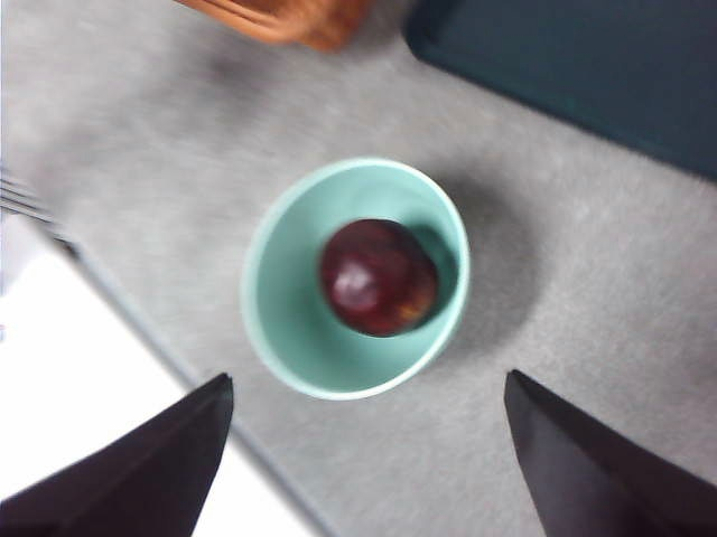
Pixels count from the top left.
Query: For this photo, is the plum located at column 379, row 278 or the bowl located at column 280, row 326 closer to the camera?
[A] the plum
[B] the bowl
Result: A
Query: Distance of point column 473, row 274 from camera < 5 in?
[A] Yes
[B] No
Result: B
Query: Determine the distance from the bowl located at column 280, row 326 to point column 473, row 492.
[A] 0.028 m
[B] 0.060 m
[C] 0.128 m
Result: C
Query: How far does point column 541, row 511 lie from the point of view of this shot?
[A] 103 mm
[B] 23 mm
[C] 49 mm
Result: A
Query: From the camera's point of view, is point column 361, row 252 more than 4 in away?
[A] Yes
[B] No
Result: A
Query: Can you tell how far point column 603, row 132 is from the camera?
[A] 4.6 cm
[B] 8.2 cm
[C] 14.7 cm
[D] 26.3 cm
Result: D
